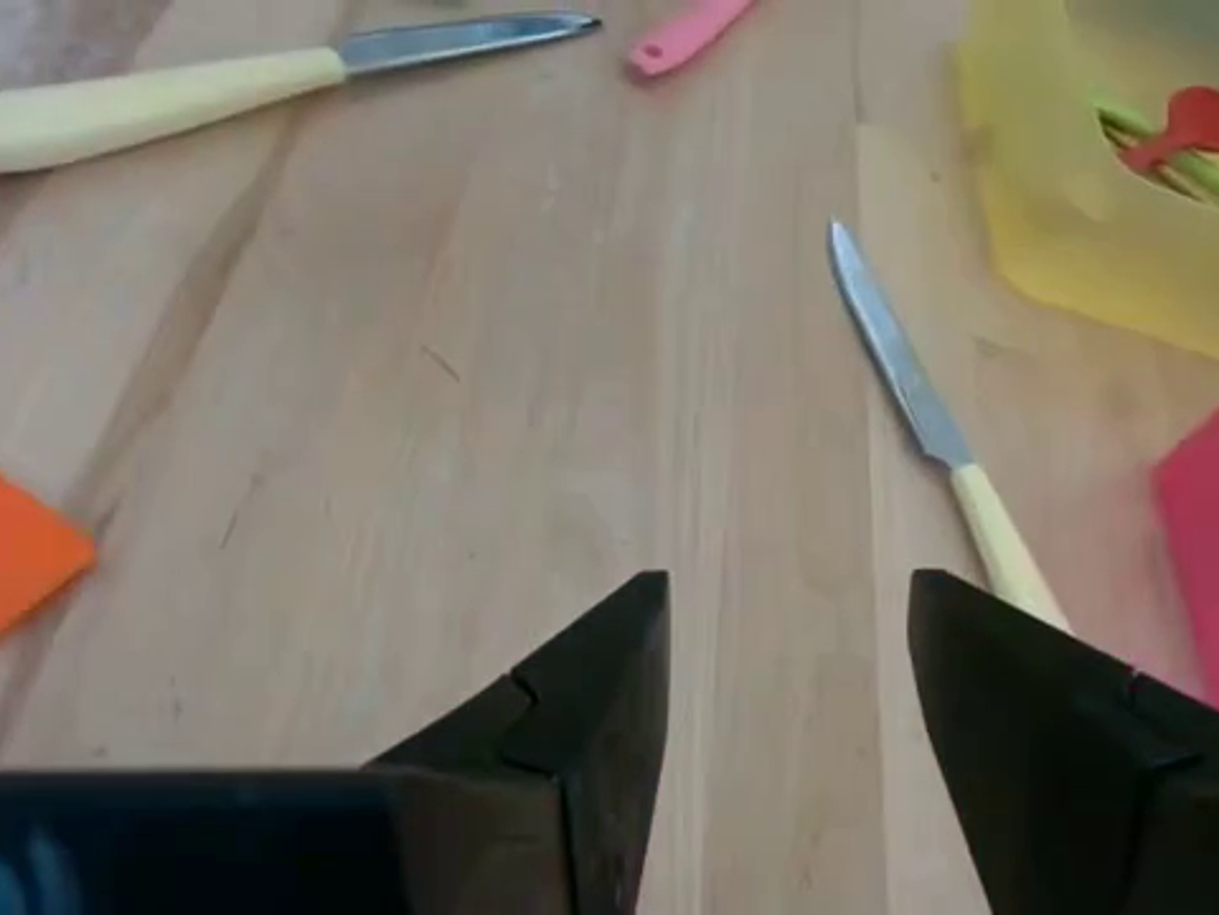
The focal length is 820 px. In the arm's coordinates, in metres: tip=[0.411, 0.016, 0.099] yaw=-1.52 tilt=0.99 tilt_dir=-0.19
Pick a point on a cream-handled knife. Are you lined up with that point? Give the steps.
Cream-handled knife: pixel (46, 125)
Going straight down, the gripper lands at: (608, 766)
Error right in the image ≈ -0.156 m
Error up in the image ≈ 0.131 m
Image right, in the arm's axes = (cos(yaw), sin(yaw)) = (cos(-1.52), sin(-1.52)) = (0.051, -0.999)
Image up, in the arm's axes = (-sin(yaw), cos(yaw)) = (0.999, 0.051)
Move = error right * image right + error up * image up = -0.156 * (0.051, -0.999) + 0.131 * (0.999, 0.051) = (0.123, 0.163) m
Target = tip + move = (0.411, 0.016) + (0.123, 0.163) = (0.534, 0.179) m
Length of the move = sqrt(0.123^2 + 0.163^2) = 0.204 m
Lined up (within 0.02 m)? 0.204 >= 0.02, so no
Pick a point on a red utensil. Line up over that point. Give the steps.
Red utensil: pixel (1207, 123)
Going straight down, the gripper lands at: (608, 766)
Error right in the image ≈ 0.271 m
Error up in the image ≈ 0.319 m
Image right, in the arm's axes = (cos(yaw), sin(yaw)) = (cos(-1.52), sin(-1.52)) = (0.051, -0.999)
Image up, in the arm's axes = (-sin(yaw), cos(yaw)) = (0.999, 0.051)
Move = error right * image right + error up * image up = 0.271 * (0.051, -0.999) + 0.319 * (0.999, 0.051) = (0.333, -0.254) m
Target = tip + move = (0.411, 0.016) + (0.333, -0.254) = (0.744, -0.238) m
Length of the move = sqrt(0.333^2 + (-0.254)^2) = 0.419 m
Already lined up (within 0.02 m)? 0.419 >= 0.02, so no
